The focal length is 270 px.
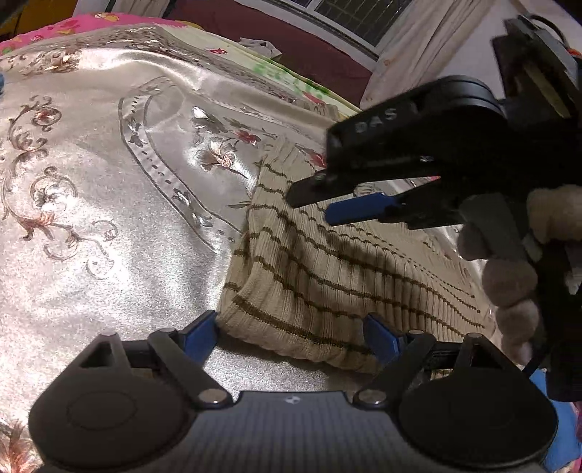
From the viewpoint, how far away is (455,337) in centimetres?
24.6

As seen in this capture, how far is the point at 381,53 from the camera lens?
4.873 feet

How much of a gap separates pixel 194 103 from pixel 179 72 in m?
0.102

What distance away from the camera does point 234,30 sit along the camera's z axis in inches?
52.63

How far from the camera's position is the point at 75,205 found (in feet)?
0.415

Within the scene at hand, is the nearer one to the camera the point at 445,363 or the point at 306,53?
the point at 445,363

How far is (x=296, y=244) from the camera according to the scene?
7.52 inches

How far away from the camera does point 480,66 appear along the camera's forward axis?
1365 mm

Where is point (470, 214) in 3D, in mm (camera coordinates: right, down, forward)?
(87, -19, 111)

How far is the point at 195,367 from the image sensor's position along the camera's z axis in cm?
7.3

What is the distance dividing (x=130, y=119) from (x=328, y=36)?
1.995 m

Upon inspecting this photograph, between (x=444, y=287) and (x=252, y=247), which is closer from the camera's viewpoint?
(x=252, y=247)

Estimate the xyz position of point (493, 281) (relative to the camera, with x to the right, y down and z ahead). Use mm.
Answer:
(88, 13, 95)

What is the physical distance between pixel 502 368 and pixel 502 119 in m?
0.088

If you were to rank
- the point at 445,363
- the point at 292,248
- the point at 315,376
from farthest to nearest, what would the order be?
the point at 292,248
the point at 315,376
the point at 445,363

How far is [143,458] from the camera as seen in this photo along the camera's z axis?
0.115 ft

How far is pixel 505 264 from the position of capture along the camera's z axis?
0.300 ft

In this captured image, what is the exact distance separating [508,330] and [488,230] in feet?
0.156

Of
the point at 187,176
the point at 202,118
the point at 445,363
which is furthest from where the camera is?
the point at 202,118

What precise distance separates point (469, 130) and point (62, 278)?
19.5 cm

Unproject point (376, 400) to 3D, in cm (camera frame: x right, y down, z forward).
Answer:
(2.1, 3.7, 5.8)

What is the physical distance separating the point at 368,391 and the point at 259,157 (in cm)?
27.9

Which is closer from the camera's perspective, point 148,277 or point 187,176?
point 148,277
